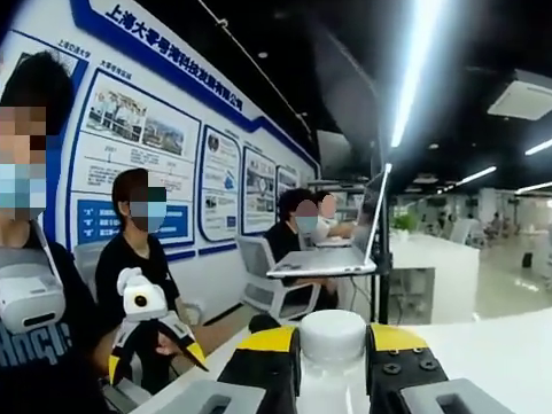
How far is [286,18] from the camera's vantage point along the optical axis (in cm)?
179.9

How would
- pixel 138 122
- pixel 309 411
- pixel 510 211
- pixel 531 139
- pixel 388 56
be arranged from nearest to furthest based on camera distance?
1. pixel 309 411
2. pixel 138 122
3. pixel 388 56
4. pixel 531 139
5. pixel 510 211

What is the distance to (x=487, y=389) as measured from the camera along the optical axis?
171 millimetres

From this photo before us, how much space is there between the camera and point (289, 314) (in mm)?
1505

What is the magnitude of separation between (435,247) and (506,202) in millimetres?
3661

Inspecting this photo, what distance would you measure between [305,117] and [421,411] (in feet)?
14.03

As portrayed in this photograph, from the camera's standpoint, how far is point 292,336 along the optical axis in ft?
0.31

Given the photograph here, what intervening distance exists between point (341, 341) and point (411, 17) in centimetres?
250.5

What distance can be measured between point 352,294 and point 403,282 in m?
0.81

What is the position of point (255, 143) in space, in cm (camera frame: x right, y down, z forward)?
(-28.7, -81.2, 309.4)

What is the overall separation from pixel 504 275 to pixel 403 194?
2.83 metres

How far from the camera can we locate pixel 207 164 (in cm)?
222.1

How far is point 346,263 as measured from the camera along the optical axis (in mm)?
615

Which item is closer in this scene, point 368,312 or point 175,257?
point 368,312

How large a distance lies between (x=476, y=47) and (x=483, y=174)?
341.4 centimetres

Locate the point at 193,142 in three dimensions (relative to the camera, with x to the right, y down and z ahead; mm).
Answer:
(-749, -559, 2022)

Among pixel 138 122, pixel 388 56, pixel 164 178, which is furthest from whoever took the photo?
pixel 388 56

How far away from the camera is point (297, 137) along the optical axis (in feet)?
14.81

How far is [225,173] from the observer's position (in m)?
2.51

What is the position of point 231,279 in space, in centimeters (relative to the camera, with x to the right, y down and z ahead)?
(-50.1, 75.9, 251.1)

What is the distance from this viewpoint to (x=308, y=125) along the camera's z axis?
168.73 inches

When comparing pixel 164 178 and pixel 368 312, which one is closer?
pixel 368 312

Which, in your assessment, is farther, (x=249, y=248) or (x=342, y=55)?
(x=249, y=248)
